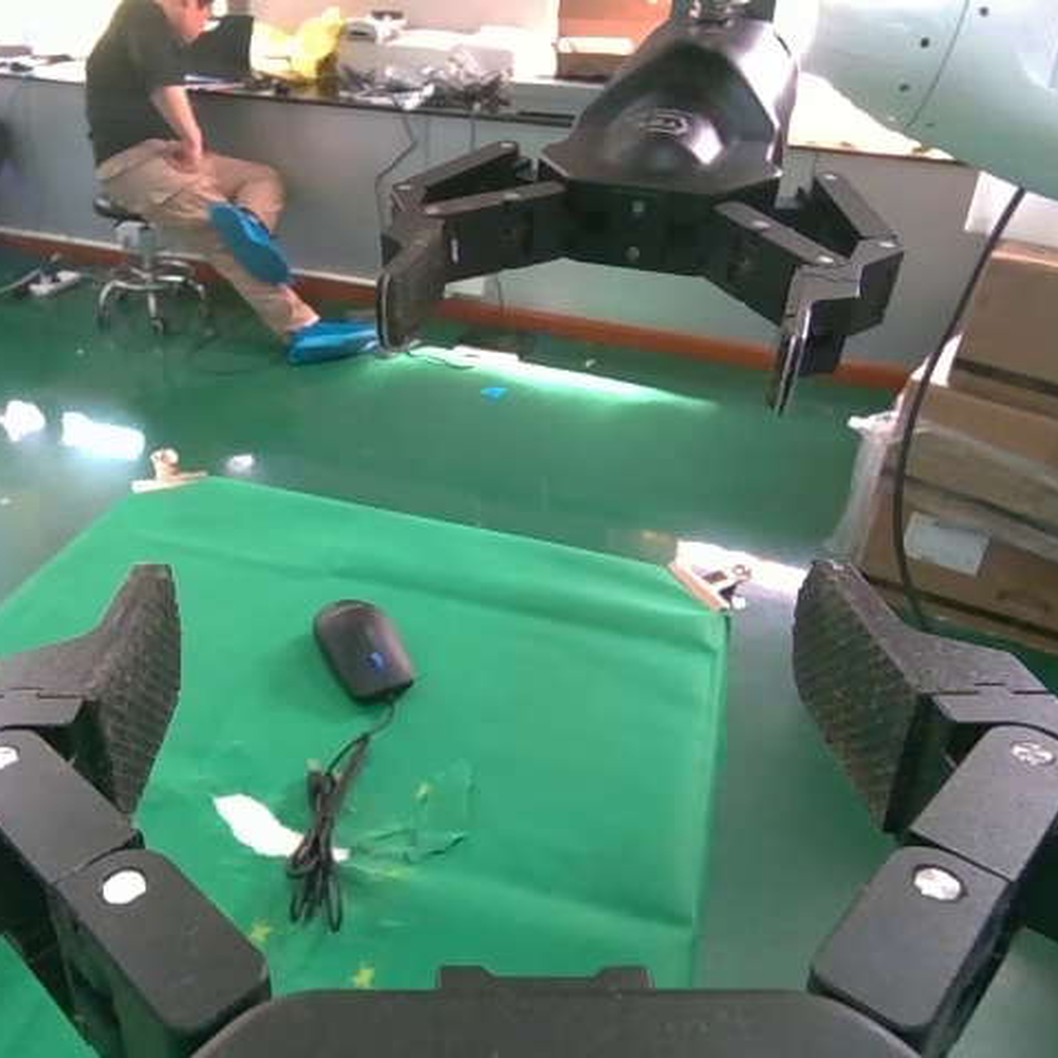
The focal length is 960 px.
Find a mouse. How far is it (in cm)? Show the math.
Position in the image: (364, 649)
Edge pixels: (329, 668), (398, 634)
Apparent span = sqrt((398 - 329)^2 + (668 - 634)^2) = 77 px
Real span ≈ 5.9 cm
Depth = focal length * real span / apparent span = 960 * 5.9 / 77 = 73.6 cm
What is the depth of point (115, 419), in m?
2.53
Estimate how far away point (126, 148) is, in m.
2.76
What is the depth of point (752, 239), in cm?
28.8
